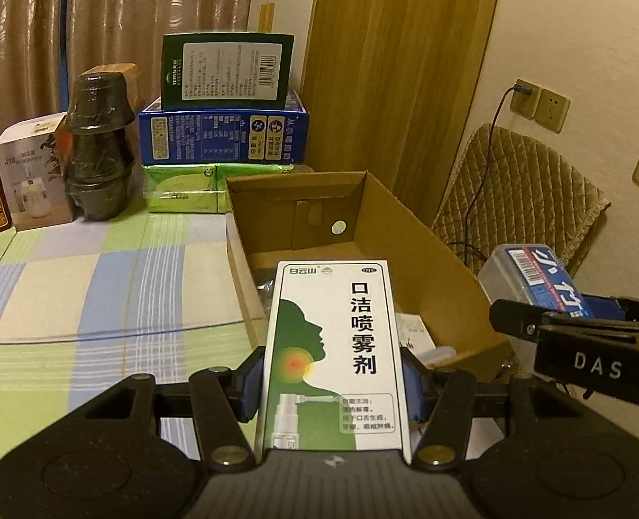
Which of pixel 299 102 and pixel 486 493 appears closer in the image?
pixel 486 493

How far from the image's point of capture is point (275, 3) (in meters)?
0.809

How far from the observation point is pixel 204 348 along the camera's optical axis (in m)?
0.374

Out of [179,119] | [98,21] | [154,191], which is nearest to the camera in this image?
[179,119]

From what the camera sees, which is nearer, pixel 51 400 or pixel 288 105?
pixel 51 400

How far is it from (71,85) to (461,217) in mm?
1505

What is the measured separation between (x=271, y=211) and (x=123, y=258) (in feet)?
0.769

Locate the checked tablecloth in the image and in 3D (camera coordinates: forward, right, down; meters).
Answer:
(80, 289), at (0.406, -0.328, 0.039)

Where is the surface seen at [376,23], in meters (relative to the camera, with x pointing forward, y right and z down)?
(0.639, 0.117, -0.512)

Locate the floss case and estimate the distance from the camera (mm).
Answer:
(535, 270), 178 mm

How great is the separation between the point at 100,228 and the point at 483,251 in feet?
2.680

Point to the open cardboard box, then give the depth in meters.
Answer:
[365, 194], 0.510 meters

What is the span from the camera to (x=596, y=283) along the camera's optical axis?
58.1cm

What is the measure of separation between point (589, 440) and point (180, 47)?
0.568 m

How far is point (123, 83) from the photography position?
433 millimetres

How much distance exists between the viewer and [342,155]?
822 millimetres

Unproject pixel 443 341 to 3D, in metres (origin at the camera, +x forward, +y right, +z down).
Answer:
(0.379, 0.141, 0.093)

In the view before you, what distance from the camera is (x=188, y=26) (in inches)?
42.86

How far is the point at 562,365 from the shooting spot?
0.125 meters

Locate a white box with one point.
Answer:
[33, 175]

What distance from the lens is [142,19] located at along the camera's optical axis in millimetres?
1029
